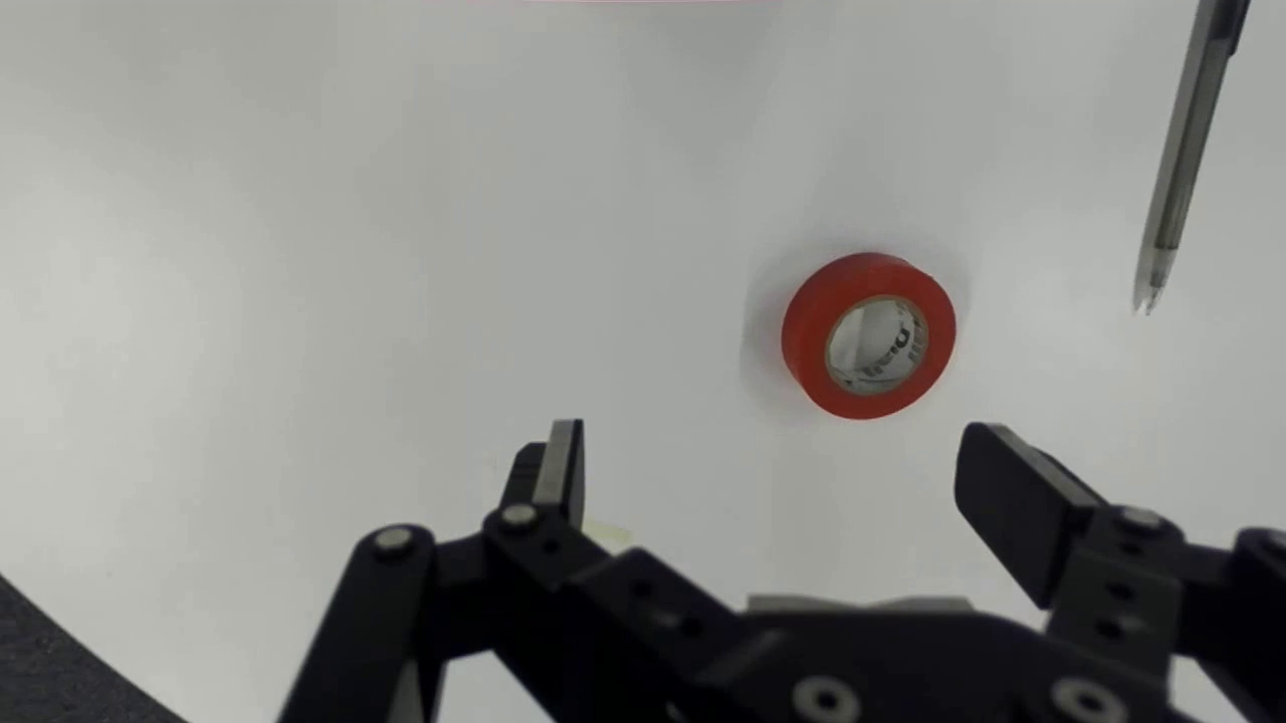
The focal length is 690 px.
Side to side, the width of the red tape roll is about 0.064 m.
The depth of the red tape roll is 0.285 m.
Relative to the camera, the pen sits at a depth of 0.282 m.
